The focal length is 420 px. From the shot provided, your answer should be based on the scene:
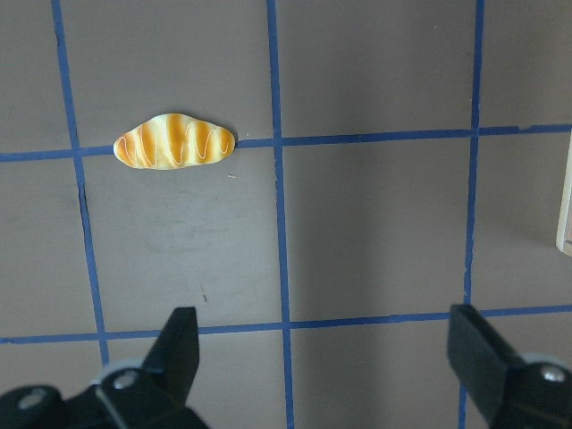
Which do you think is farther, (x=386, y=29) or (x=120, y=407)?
(x=386, y=29)

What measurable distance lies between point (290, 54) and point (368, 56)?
9.1 centimetres

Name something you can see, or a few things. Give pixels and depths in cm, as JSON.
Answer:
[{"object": "toy bread roll", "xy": [174, 140], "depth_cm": 46.2}]

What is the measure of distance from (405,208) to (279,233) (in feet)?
0.525

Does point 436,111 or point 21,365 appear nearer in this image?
point 436,111

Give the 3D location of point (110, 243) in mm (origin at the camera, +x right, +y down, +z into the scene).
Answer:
(-226, 38, 516)

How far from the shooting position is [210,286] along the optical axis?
1.746 ft

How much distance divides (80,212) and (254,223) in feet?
0.691

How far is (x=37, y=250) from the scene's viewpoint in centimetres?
51.5

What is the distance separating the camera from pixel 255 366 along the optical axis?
557 millimetres

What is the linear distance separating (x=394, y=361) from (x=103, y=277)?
39.5 cm

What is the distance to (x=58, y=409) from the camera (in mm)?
92

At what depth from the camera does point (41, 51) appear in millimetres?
470

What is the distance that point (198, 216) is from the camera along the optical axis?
0.514 meters

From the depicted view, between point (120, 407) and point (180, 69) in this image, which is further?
point (180, 69)

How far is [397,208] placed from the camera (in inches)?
20.48

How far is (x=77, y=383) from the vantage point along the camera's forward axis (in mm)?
554

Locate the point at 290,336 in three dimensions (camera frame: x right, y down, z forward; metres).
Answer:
(-0.004, 0.162, 0.550)
